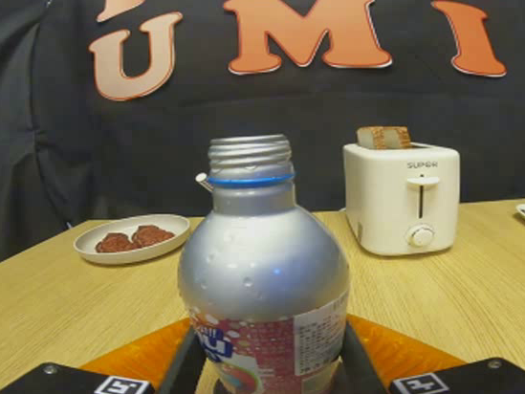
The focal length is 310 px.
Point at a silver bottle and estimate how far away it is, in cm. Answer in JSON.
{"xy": [265, 264], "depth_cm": 9.6}
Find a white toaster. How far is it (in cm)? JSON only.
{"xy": [401, 181], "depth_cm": 37.8}
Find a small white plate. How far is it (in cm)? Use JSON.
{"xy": [166, 221], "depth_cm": 61.2}
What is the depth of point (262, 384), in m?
0.12
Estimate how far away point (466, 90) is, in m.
0.60
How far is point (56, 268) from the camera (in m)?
0.48
